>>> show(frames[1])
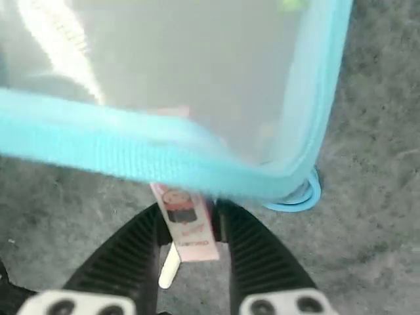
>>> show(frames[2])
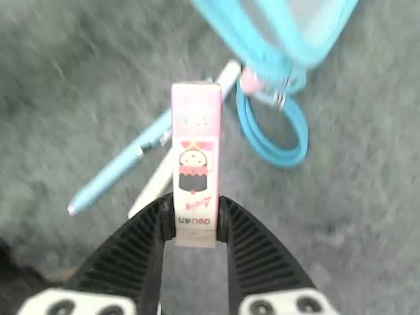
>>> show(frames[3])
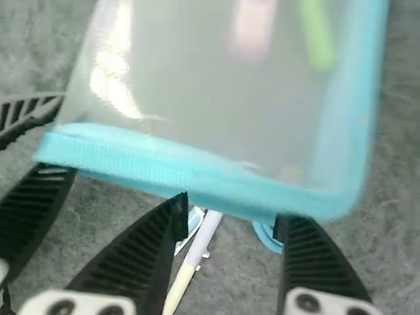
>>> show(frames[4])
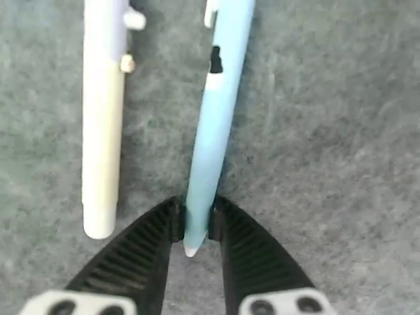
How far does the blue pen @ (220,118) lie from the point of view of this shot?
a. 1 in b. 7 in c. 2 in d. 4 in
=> d
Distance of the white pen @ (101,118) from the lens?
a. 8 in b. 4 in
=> b
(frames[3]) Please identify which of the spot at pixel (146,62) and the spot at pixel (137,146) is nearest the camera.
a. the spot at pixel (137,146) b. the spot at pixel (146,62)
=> a
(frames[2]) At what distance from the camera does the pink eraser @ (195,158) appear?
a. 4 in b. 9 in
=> a
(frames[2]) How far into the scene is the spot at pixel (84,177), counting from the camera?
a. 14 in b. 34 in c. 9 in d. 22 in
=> c
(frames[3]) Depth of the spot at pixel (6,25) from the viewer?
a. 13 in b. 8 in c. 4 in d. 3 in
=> b
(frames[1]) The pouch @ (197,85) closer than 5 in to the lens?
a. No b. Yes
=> a
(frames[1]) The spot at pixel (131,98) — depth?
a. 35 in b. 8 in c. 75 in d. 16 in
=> b
